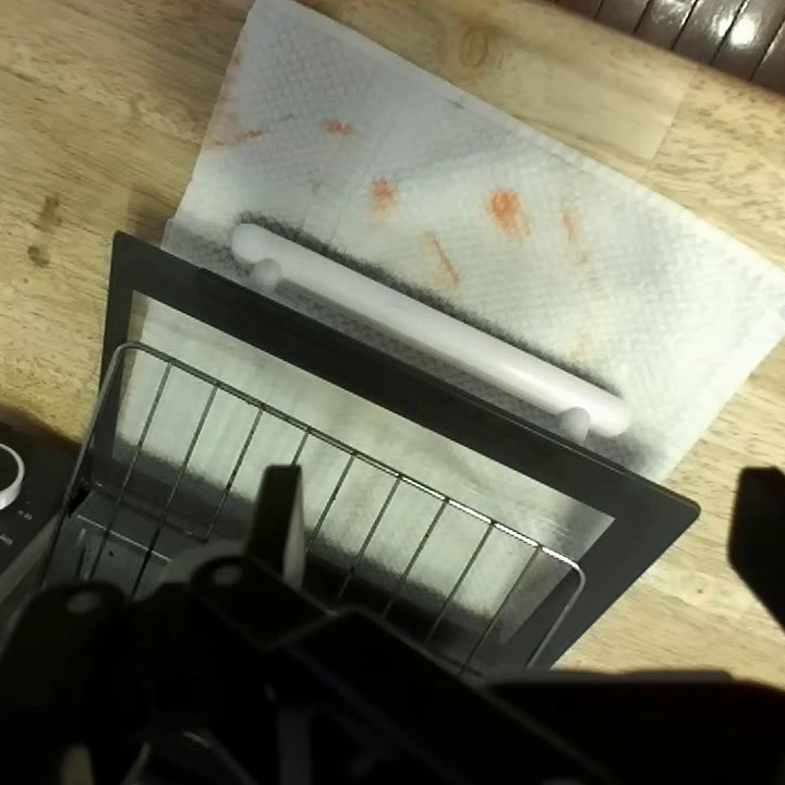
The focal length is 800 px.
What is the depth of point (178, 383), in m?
0.44
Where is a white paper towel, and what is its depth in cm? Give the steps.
Location: (357, 151)
Edge pixels: (212, 117), (750, 371)
Size in pixels = √((750 - 212)² + (371 - 117)²) = 595 px
Physical size ≈ 27.5 cm
Depth = focal length × physical size / size in pixels = 800 × 27.5 / 595 = 37.0 cm
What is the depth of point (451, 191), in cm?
36.2
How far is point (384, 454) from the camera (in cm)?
42.9
